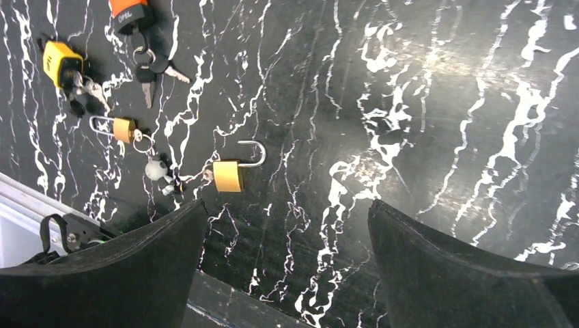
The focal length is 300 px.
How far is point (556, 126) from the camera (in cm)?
24.1
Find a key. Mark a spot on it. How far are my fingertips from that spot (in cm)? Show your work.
Where the fingertips would meet: at (274, 202), depth ≈ 14.9 cm
Key: at (162, 66), depth ≈ 33.9 cm
Forward = object depth - fingertip depth = 33.9 - 14.9 = 19.0 cm
Right of the fingertips ≈ -14.0 cm
Down from the fingertips ≈ -13.3 cm
Straight-line distance = sqrt(forward^2 + right^2 + down^2) = sqrt(19.0^2 + (-14.0)^2 + (-13.3)^2) = 27.1 cm
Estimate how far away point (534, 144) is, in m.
0.249
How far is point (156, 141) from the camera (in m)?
0.380
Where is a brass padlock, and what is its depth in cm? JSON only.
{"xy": [123, 124], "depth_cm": 37.5}
